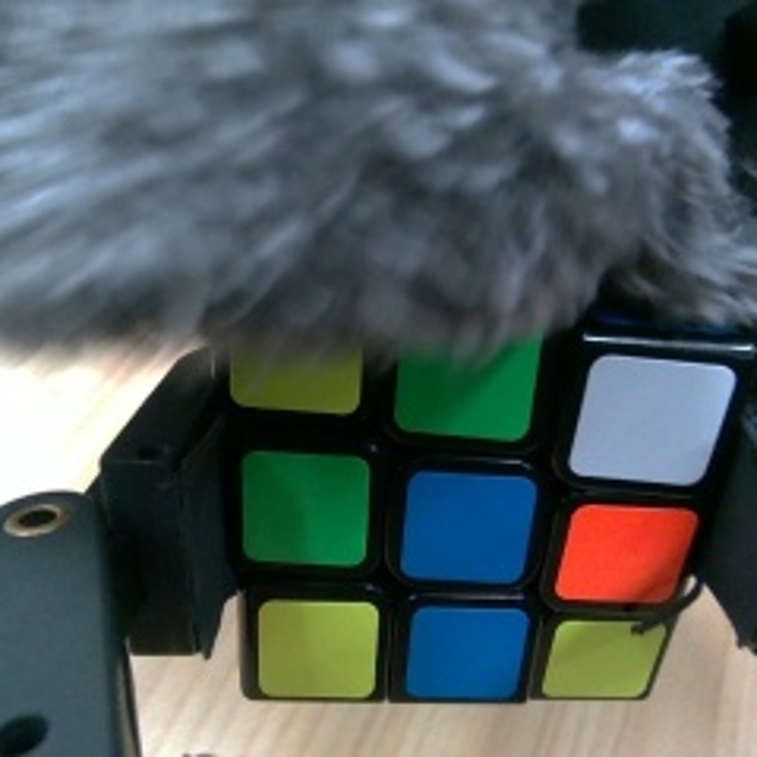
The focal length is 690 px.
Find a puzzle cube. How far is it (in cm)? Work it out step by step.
Pixel: (471, 528)
Edge pixels: (229, 516), (714, 503)
Size in pixels = sqrt((714 - 229)^2 + (516 - 503)^2) = 485 px
True size ≈ 5.8 cm
Distance from the camera = focal length * true size / size in pixels = 690 * 5.8 / 485 = 8.3 cm
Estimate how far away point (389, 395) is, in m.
0.078
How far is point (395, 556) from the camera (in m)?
0.084
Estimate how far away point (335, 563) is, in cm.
8.5
